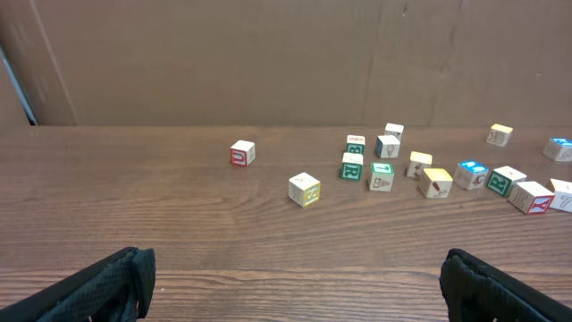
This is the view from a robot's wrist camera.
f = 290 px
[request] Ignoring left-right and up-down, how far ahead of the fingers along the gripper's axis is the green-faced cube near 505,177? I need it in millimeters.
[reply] Approximately 281 mm.
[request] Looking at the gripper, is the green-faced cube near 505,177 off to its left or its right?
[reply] The green-faced cube near 505,177? right.
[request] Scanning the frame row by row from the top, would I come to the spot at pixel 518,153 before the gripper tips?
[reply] Yes.
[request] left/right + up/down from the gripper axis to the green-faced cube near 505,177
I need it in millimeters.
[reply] Move 305 mm to the right and 124 mm down.
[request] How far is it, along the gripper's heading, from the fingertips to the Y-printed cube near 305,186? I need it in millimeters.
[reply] The Y-printed cube near 305,186: 255 mm.
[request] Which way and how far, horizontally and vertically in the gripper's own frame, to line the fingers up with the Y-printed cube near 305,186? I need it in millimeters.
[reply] To line the gripper up with the Y-printed cube near 305,186 in its own frame, it should move 23 mm to the right and 123 mm down.
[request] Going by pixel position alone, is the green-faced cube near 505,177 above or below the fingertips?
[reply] The green-faced cube near 505,177 appears above the fingertips in the picture.
